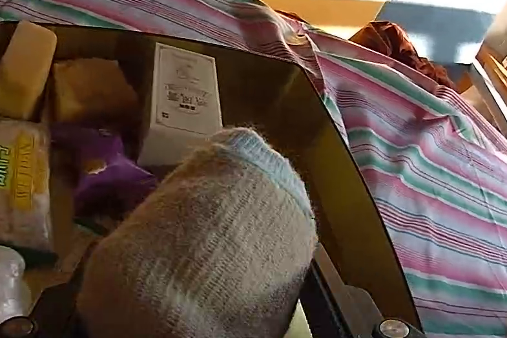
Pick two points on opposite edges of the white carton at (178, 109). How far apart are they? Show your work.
Actual span ≈ 5.1 cm
Edges: (149, 105), (221, 117)
Span in the image = √((221 − 149)² + (117 − 105)²) = 73 px
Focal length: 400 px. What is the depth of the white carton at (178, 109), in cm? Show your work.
Depth = focal length × actual span / span in the image = 400 × 5.1 / 73 = 27.9 cm
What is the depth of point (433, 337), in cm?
27.2
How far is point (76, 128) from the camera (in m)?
0.257
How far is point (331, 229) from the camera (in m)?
0.311
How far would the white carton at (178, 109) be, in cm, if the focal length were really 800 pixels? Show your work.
Depth = focal length × actual span / span in the image = 800 × 5.1 / 73 = 55.9 cm
